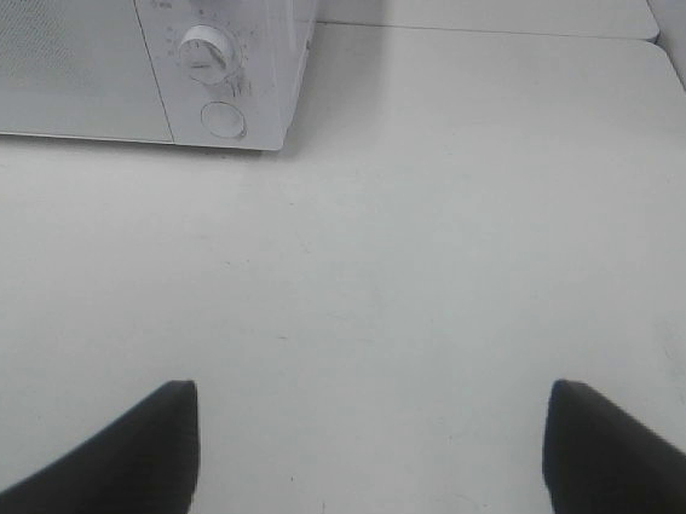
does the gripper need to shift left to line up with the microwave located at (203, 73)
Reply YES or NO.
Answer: YES
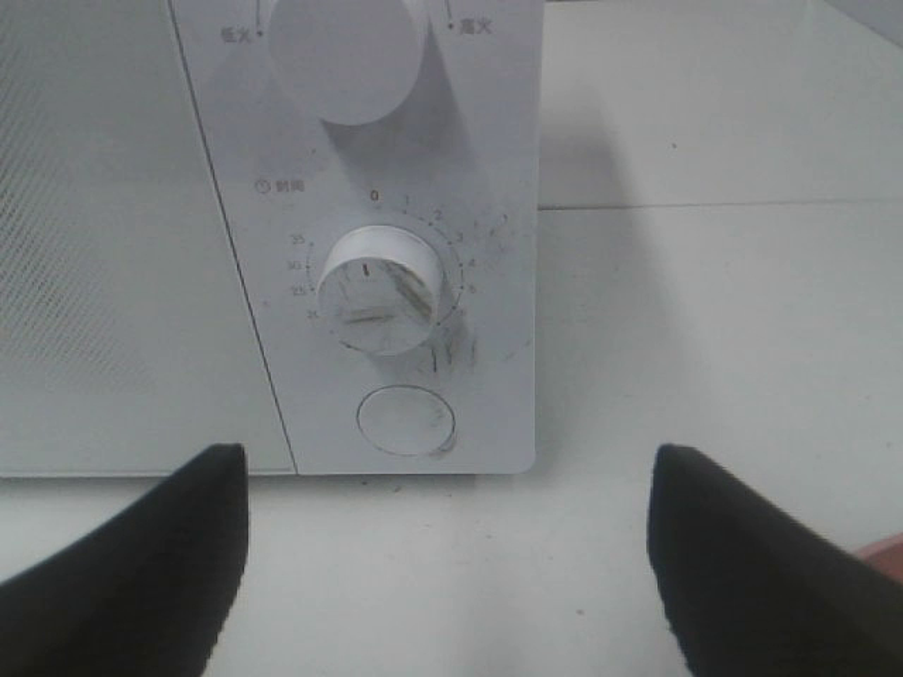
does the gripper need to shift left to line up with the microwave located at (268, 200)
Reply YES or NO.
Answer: YES
